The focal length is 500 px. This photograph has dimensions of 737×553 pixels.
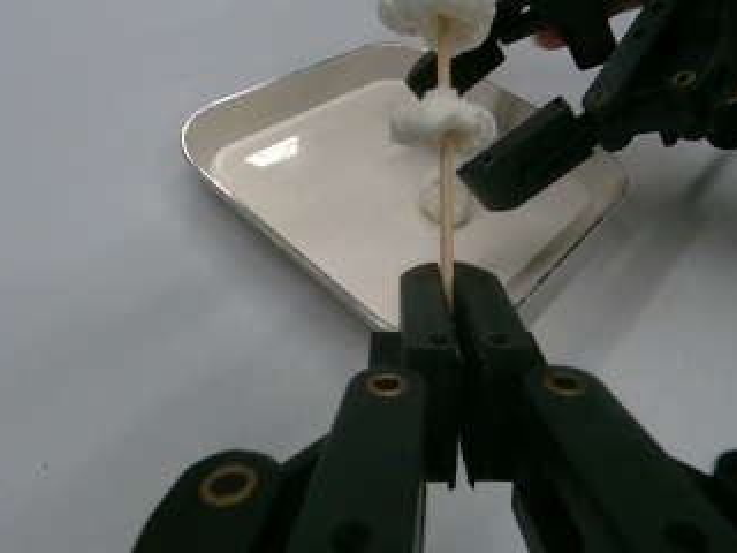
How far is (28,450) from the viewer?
13.7cm

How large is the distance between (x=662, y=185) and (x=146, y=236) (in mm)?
240

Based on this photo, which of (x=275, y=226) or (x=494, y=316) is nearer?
(x=494, y=316)

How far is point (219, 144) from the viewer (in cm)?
21.9

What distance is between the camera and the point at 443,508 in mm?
137

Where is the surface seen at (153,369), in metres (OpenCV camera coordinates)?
(-0.065, 0.028, 0.155)

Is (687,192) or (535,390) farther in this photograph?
(687,192)

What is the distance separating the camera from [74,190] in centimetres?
19.9

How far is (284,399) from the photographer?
15.3 cm

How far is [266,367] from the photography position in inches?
6.28

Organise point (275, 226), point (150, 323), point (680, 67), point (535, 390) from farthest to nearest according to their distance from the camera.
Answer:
point (275, 226) > point (150, 323) > point (680, 67) > point (535, 390)

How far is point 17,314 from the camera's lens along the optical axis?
0.533 feet

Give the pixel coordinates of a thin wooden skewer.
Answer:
(445, 231)

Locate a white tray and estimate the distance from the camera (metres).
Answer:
(249,114), 0.225 metres

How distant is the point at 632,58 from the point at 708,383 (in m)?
0.115

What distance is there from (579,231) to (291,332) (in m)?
0.128

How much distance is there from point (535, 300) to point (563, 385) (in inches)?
5.00

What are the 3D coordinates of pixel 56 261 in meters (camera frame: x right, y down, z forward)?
(-0.108, -0.005, 0.177)

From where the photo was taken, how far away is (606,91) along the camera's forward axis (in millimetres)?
143
